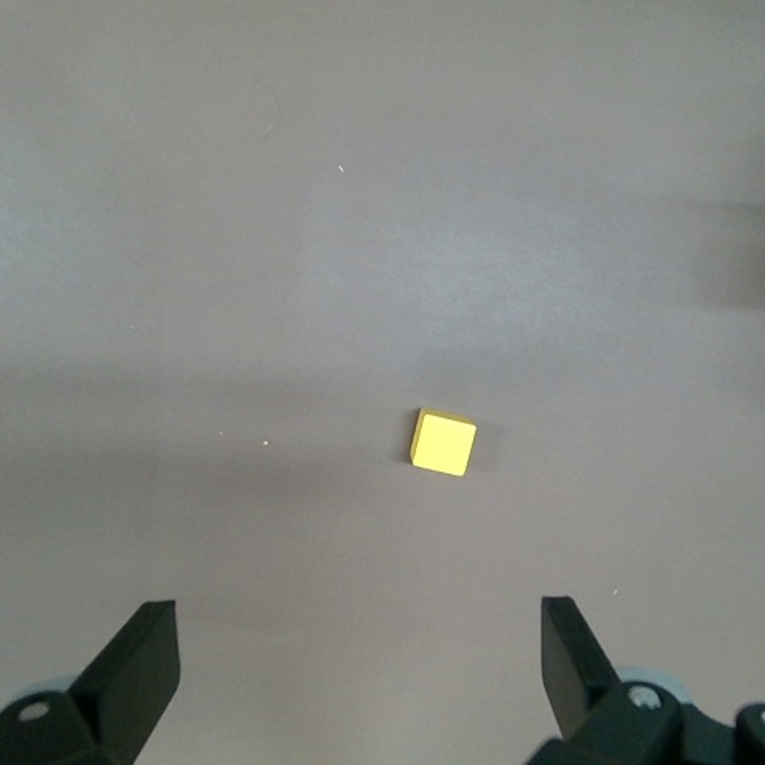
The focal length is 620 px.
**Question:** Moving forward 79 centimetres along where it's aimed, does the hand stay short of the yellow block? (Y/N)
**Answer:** N

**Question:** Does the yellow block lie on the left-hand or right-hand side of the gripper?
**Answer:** Right

